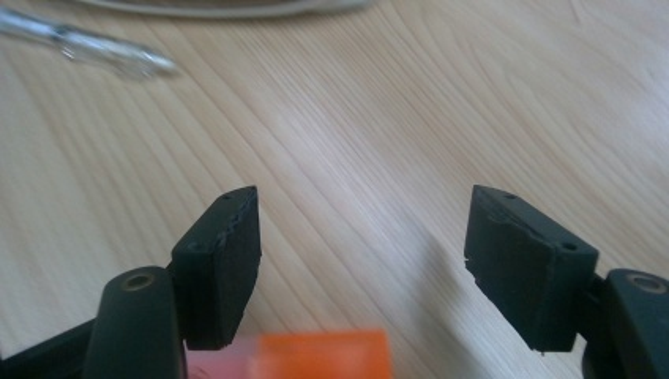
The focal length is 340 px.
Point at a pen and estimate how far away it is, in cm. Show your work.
Pixel: (87, 46)
Endpoints: (82, 60), (90, 31)
Apparent size = √((90 - 82)² + (60 - 31)²) = 30 px
Physical size ≈ 1.5 cm
Depth = focal length × physical size / apparent size = 340 × 1.5 / 30 = 17.0 cm
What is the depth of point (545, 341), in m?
0.07
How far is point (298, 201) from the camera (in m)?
0.13
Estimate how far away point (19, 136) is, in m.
0.15
